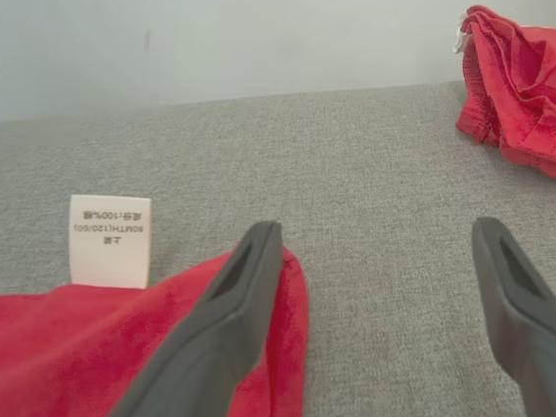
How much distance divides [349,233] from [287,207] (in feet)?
0.115

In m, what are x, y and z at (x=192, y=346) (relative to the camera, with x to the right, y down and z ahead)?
(-0.013, 0.022, 0.081)

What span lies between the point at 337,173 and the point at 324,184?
0.011m

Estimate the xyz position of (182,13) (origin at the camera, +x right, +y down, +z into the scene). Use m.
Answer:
(-0.085, -0.182, 0.483)

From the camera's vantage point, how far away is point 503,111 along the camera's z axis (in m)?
0.207

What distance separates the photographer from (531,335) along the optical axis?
71 mm

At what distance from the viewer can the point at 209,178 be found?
0.257 metres

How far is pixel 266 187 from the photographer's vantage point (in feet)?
0.791

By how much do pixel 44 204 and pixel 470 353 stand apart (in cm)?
20.8

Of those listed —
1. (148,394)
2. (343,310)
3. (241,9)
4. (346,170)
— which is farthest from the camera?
(241,9)

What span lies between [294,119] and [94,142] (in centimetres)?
11.7

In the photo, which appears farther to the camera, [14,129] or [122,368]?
[14,129]

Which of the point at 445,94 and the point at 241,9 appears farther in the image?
the point at 241,9

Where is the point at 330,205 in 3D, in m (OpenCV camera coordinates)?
(0.024, -0.002, 0.222)

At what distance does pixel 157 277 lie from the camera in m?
0.201

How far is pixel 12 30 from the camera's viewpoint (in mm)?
506

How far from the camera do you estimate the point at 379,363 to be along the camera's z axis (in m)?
0.152

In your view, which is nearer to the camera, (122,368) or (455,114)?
(122,368)

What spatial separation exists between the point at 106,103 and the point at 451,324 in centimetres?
46.7

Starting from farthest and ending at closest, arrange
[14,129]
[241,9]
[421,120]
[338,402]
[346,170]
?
[241,9] > [14,129] > [421,120] > [346,170] > [338,402]

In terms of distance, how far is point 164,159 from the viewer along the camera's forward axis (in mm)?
281

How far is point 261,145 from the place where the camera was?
28.2 cm

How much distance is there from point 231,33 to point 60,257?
1.084ft
